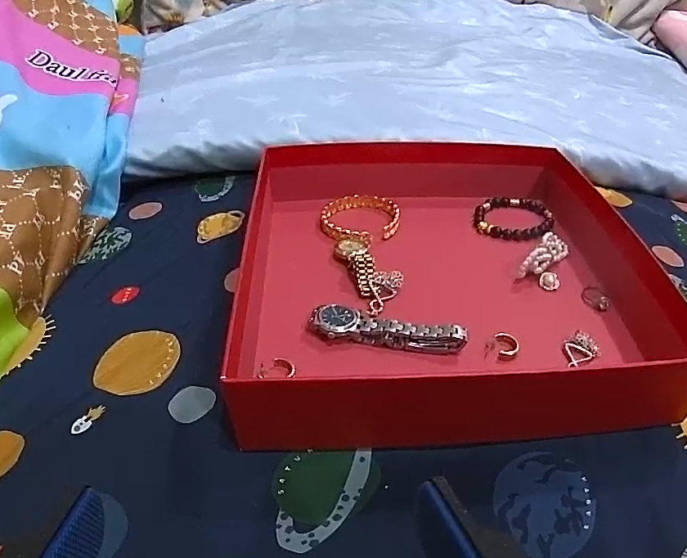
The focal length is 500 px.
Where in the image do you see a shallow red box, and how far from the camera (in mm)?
[469, 404], 200 mm

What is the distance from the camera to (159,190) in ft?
1.460

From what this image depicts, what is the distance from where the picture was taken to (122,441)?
0.714ft

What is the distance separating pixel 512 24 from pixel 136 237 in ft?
3.006

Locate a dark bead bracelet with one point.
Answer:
(512, 217)

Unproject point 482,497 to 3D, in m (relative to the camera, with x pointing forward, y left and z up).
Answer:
(0.197, -0.063, -0.091)

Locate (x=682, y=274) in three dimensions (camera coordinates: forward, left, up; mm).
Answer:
(337, -274, 14)

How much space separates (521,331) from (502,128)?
24.6 cm

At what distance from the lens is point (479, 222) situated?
0.367 m

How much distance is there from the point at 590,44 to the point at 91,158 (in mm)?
1020

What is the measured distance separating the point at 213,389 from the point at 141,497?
0.227 feet

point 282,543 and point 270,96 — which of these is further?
point 270,96

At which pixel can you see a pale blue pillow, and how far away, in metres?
(419, 73), 0.592 metres

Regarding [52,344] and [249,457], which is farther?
[52,344]

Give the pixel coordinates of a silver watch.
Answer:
(382, 326)

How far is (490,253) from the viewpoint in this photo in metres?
0.345

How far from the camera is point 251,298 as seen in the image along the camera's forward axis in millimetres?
267

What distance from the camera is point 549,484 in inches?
7.92

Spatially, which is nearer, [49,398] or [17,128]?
[49,398]

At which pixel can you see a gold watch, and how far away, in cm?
(356, 244), 33.9 cm

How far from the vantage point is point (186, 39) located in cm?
78.9

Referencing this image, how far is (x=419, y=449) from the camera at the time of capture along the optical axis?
219 mm
